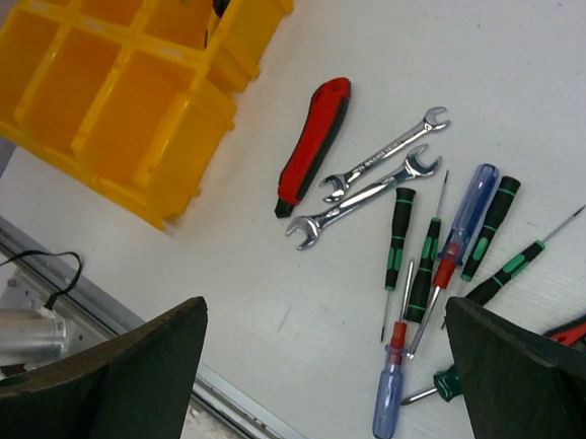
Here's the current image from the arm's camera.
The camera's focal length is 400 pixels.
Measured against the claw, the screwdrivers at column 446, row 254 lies right.
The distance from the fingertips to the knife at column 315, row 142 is 293 millimetres.
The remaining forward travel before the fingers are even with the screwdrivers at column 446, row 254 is 145 millimetres.
